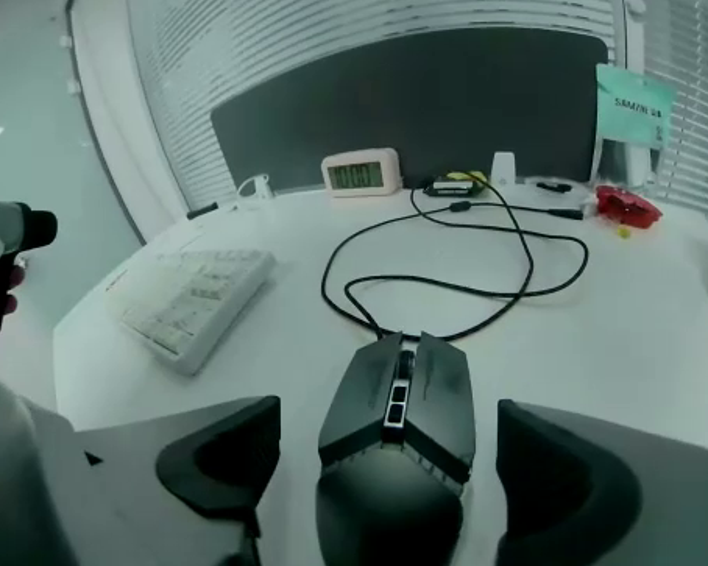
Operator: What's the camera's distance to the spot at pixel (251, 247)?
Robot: 355 mm
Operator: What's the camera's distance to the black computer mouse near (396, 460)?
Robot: 74 mm
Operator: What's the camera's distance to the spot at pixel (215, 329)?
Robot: 188 mm
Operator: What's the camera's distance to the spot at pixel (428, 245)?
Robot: 244 mm
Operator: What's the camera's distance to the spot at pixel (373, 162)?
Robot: 374 mm
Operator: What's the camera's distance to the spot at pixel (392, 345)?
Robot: 118 mm
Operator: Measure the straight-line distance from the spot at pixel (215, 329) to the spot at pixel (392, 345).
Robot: 155 mm
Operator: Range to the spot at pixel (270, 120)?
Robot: 450 mm
